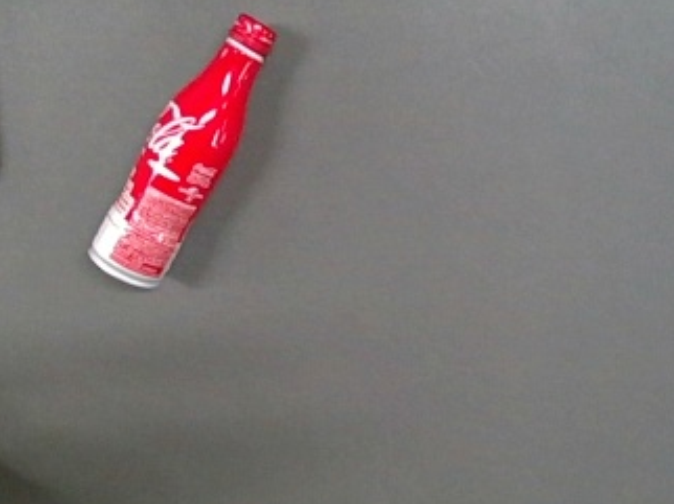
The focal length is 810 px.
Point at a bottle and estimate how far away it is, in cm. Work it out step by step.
Position in the image: (193, 139)
Endpoints: (119, 277), (257, 21)
Size in pixels = √((257 − 119)² + (277 − 21)²) = 291 px
Actual size ≈ 18.5 cm
Depth = focal length × actual size ÷ size in pixels = 810 × 18.5 ÷ 291 = 51.5 cm
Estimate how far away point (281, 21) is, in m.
0.540
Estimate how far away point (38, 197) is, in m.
0.566
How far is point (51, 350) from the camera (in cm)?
58.7
